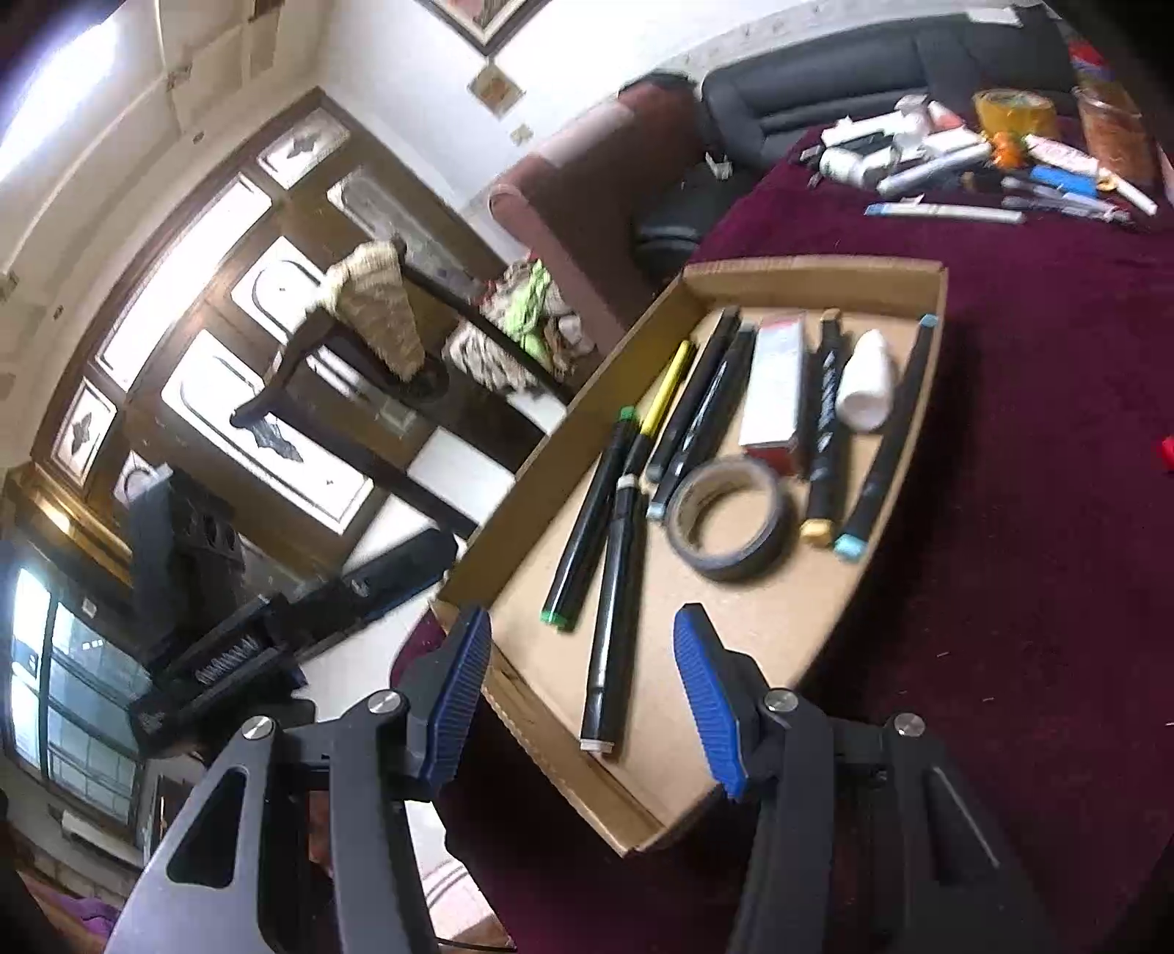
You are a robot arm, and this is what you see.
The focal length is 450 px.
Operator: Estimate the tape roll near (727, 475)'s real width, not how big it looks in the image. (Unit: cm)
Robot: 5.6 cm.
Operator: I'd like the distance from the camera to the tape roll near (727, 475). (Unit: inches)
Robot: 8.3 in.
